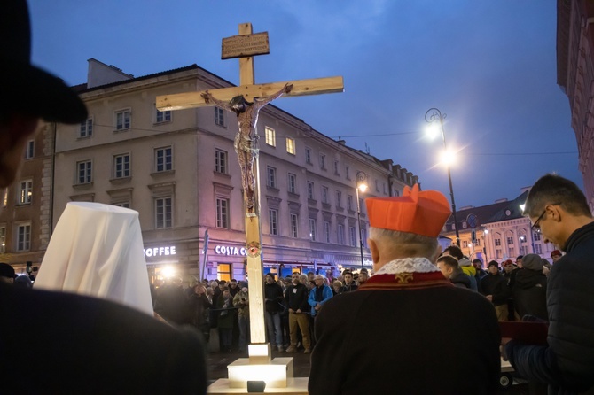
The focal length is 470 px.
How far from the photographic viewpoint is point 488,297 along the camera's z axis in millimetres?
9750

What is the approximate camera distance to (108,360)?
740mm

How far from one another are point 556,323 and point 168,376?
2.09 meters

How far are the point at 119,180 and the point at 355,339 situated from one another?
96.5ft

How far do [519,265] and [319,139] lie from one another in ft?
95.8

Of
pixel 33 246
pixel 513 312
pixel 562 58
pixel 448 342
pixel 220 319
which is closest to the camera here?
pixel 448 342

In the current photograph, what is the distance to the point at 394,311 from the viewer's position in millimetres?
2182

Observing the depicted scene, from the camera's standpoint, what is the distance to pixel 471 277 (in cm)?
719

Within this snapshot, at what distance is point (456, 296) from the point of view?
7.32 ft

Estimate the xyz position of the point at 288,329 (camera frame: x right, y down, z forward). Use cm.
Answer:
(-26, 412, 1476)

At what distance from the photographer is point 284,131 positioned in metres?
35.4

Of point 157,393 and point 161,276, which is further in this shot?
point 161,276

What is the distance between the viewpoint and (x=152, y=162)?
94.1 ft

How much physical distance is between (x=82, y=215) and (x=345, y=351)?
52.9 inches

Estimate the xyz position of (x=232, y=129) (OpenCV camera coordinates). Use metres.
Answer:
(-4.13, -4.35, 30.48)

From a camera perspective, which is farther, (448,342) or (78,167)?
(78,167)

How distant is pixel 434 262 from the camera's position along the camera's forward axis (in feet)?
8.61

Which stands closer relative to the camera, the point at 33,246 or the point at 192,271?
the point at 192,271

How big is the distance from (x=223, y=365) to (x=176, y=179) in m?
17.1

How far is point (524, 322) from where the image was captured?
2.61 m

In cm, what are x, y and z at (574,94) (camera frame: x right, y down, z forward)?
(2375, -886, 4072)

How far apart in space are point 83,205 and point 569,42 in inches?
1585

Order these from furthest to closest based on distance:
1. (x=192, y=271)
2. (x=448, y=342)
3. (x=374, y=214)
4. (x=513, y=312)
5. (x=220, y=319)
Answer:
(x=192, y=271) → (x=220, y=319) → (x=513, y=312) → (x=374, y=214) → (x=448, y=342)
